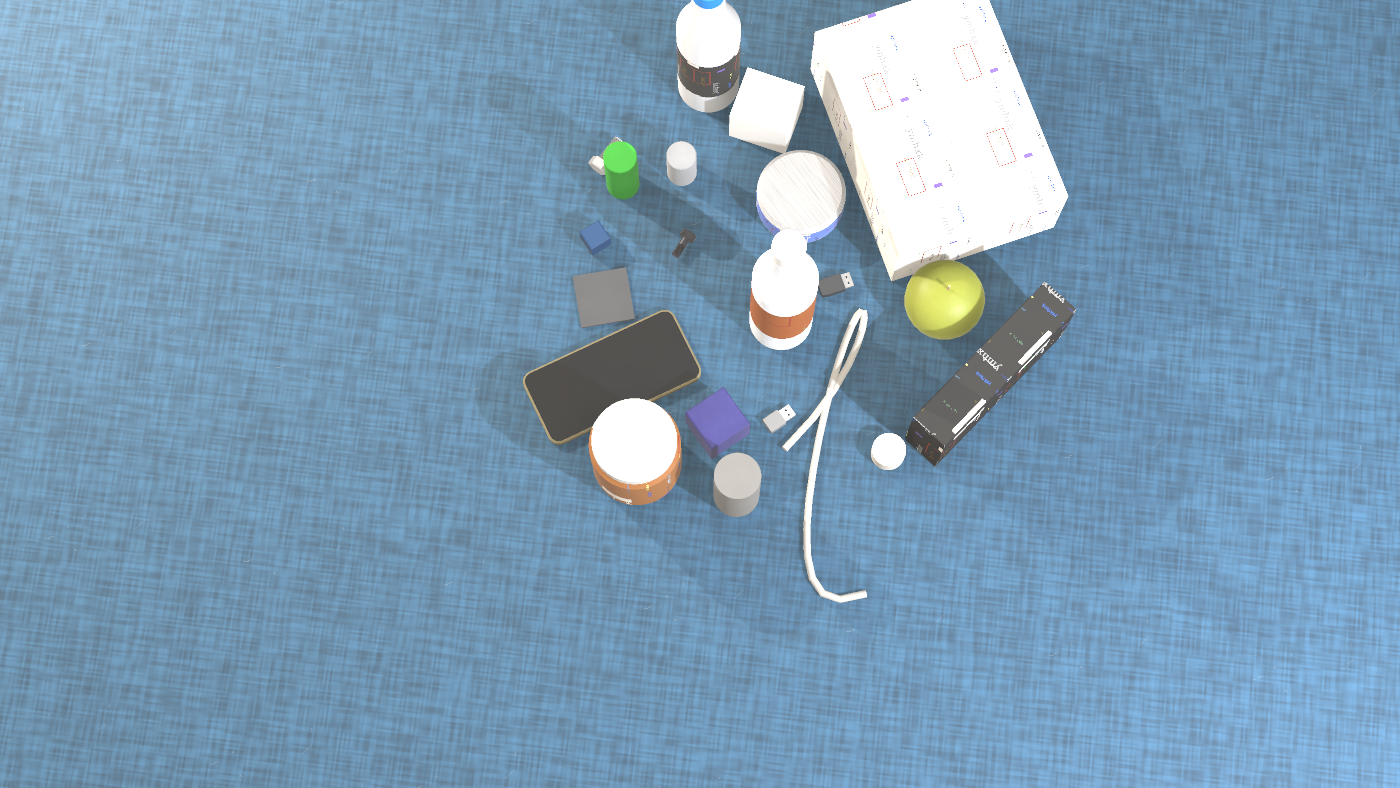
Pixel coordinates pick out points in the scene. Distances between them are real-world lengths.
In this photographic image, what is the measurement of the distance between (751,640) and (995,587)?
23.1cm

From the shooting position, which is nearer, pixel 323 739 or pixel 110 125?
pixel 323 739

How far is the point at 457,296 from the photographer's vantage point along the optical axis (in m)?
2.164

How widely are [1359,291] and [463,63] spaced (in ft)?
2.932

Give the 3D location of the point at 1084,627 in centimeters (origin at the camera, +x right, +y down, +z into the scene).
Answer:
(35.4, 21.5, 208.6)

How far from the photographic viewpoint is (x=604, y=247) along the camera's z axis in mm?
2171

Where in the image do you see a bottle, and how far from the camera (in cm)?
(783, 292), 199.5 cm

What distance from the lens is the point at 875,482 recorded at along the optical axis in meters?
2.119

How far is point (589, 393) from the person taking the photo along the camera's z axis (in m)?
2.132

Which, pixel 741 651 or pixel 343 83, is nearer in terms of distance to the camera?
pixel 741 651

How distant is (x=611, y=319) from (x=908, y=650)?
0.419m

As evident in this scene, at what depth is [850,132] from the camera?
2.119 m

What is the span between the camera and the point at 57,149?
220.2 centimetres

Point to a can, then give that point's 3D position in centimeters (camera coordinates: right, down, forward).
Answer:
[801,194], at (9.6, -19.0, 215.1)

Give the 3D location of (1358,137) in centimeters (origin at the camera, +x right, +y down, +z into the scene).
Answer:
(64.0, -24.9, 220.0)

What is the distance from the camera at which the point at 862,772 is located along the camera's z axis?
205.5 cm

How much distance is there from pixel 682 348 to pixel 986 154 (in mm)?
337

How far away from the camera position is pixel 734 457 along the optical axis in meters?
2.038
